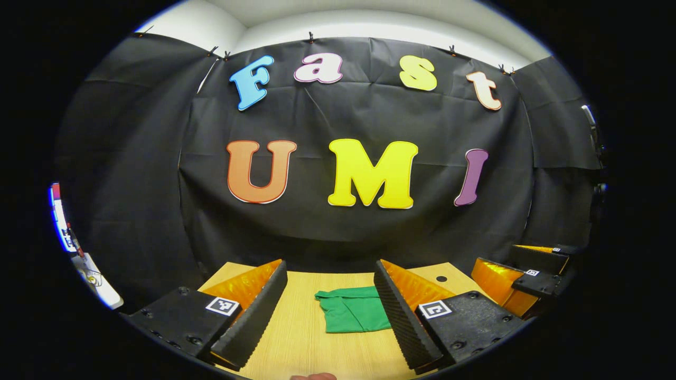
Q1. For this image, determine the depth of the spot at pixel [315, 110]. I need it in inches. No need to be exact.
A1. Along the camera's viewing axis, the spot at pixel [315, 110] is 24 inches out.

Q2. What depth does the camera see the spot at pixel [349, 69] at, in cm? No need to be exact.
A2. The spot at pixel [349, 69] appears at a camera distance of 57 centimetres.

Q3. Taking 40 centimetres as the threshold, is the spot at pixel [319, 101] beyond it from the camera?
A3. Yes.

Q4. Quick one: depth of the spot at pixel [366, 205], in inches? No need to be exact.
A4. The spot at pixel [366, 205] has a depth from the camera of 27 inches.

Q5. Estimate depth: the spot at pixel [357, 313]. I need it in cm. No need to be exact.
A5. The depth of the spot at pixel [357, 313] is 40 centimetres.

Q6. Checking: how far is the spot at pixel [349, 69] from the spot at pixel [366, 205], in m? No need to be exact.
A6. A straight line from the spot at pixel [349, 69] to the spot at pixel [366, 205] would be 0.70 metres long.

